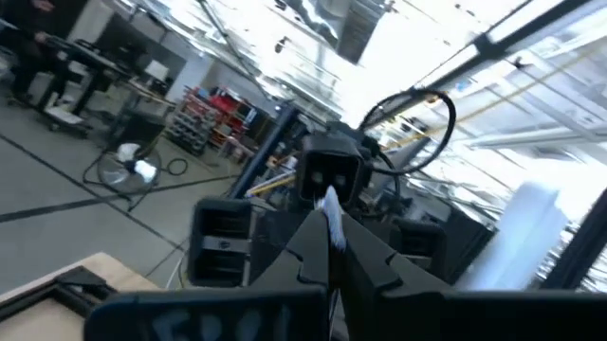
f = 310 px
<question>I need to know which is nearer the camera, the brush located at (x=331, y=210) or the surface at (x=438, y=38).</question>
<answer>brush located at (x=331, y=210)</answer>
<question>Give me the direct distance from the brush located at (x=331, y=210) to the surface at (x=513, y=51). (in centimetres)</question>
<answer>207.0</answer>
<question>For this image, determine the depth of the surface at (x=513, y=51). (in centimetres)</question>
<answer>168.7</answer>
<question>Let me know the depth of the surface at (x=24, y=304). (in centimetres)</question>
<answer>46.3</answer>
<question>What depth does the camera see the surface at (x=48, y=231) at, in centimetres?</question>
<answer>194.3</answer>
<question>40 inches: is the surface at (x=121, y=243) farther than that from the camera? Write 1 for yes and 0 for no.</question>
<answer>1</answer>
